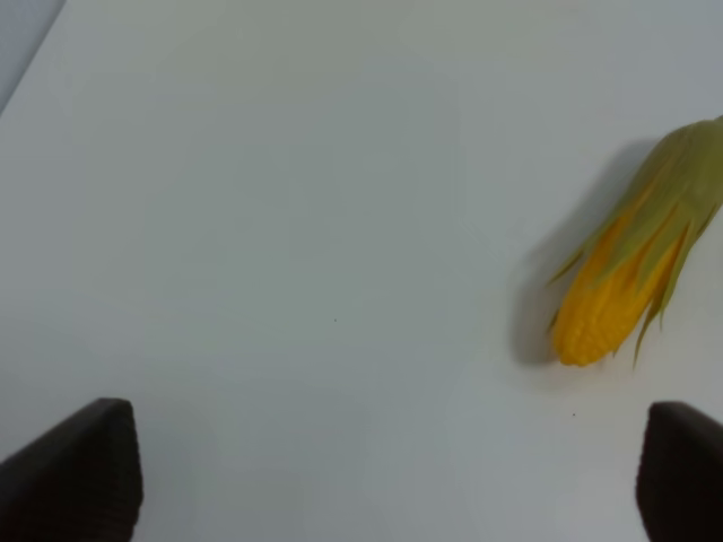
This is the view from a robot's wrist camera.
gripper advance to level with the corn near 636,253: 0.230 m
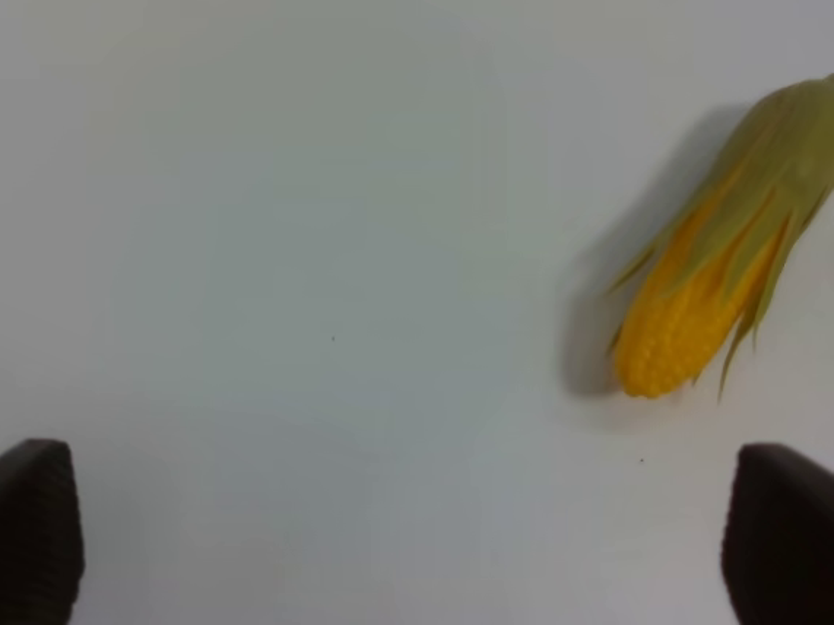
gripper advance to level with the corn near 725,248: 0.231 m
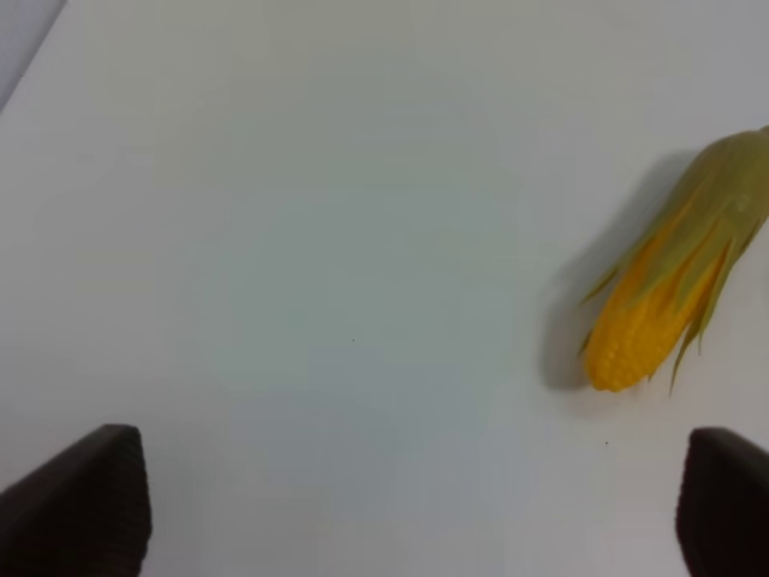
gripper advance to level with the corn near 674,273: 0.230 m
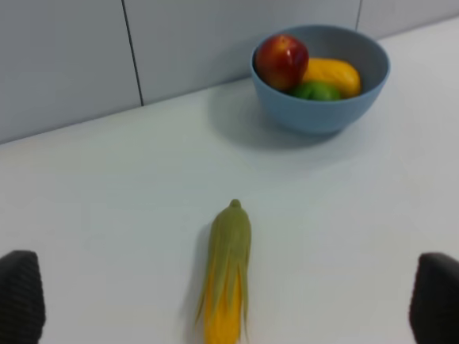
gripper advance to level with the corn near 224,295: 0.305 m
